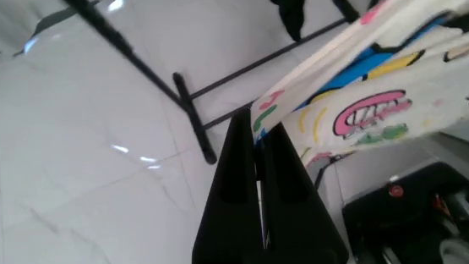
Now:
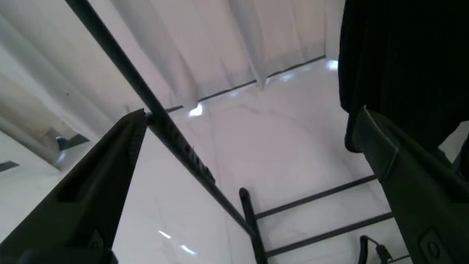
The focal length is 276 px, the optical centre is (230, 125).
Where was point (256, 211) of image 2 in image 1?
[191, 92]
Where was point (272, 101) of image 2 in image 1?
out of view
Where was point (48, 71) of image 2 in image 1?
out of view
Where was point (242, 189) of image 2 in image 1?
[175, 74]
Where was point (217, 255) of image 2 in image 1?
[159, 136]
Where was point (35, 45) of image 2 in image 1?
out of view
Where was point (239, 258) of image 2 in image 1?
[180, 138]
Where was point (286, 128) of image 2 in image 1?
[213, 9]
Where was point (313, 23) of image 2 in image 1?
out of view
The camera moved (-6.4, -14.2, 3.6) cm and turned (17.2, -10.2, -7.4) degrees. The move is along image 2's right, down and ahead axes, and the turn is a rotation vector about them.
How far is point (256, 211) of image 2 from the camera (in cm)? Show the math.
In image 1: (191, 92)
Lens distortion: small
With the camera's turn undone = (191, 92) rotated by (-17.2, 10.2, 7.4) degrees = (240, 174)
Disparity in y = 174 - 211 = -37 px
Pixels from centre = 174 - 125 = 49 px
Depth = (focal length * move down - pixels from centre * move ahead) / disparity = (276 * (-14.2) - 49 * 3.6) / (-37) = (-3919.2 - 176.4) / (-37) = -4095.6 / (-37) = 110.7 cm
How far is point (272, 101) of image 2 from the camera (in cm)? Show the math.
In image 1: out of view, so can't triangulate
Depth: about 140.5 cm
